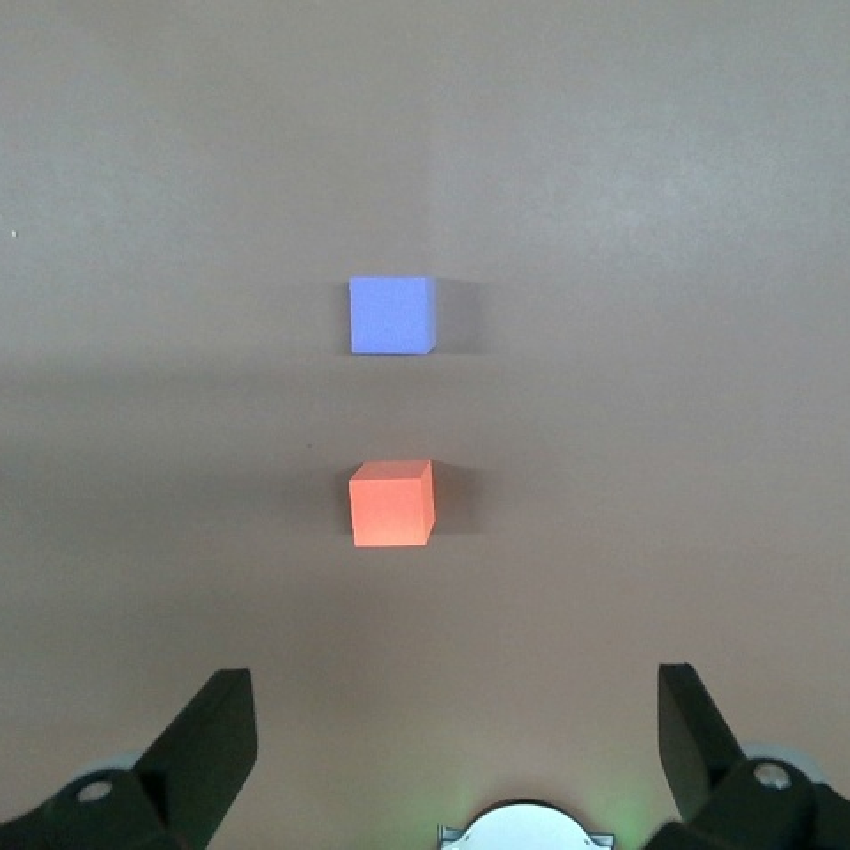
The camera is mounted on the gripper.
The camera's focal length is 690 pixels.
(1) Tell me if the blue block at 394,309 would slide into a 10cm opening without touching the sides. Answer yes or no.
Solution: Yes
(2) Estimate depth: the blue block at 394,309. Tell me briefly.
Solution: The blue block at 394,309 sits about 53.8cm away.
